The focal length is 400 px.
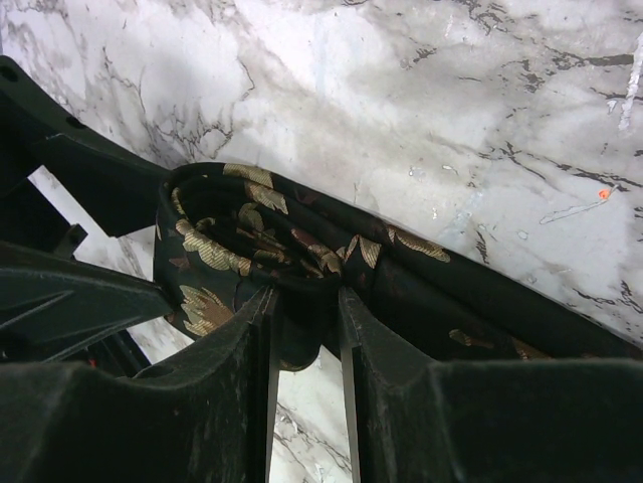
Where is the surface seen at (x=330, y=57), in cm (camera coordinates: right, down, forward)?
(0.2, -7.0, 14.8)

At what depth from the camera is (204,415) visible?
0.056 metres

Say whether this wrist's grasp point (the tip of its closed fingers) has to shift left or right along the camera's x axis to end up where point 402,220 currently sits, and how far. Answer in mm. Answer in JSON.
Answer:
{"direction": "right", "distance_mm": 34}

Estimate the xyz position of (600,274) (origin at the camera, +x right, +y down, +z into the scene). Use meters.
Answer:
(0.075, 0.008, 0.106)

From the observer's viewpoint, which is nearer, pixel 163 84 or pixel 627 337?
pixel 627 337

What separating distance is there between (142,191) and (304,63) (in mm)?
112

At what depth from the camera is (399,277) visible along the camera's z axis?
0.443 feet

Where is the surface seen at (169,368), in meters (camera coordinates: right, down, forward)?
(-0.029, 0.023, 0.073)

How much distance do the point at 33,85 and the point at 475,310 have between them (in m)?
0.227

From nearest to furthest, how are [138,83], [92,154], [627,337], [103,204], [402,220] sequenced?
[627,337]
[402,220]
[92,154]
[103,204]
[138,83]

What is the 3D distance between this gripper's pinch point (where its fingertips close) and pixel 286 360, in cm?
3.1

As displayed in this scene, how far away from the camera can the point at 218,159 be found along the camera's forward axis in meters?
0.207

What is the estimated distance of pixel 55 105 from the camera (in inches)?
7.74

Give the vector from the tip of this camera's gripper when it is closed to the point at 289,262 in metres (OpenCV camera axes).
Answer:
(-0.008, -0.012, 0.008)

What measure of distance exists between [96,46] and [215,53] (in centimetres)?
14.1

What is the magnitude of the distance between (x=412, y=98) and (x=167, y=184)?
0.105m

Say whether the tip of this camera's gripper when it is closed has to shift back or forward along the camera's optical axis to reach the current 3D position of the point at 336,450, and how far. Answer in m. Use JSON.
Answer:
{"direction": "forward", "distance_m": 0.046}

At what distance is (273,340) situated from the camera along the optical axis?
119mm

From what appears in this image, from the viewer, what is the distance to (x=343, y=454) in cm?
19.2

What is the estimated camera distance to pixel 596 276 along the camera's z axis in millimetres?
106

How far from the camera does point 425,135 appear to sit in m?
0.130

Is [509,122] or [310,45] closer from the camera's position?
[509,122]

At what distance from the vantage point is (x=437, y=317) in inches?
5.05

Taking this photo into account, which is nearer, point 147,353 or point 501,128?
point 501,128

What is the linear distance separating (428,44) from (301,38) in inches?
2.19

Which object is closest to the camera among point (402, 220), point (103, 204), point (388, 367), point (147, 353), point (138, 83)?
point (388, 367)

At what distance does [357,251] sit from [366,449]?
3.46 inches
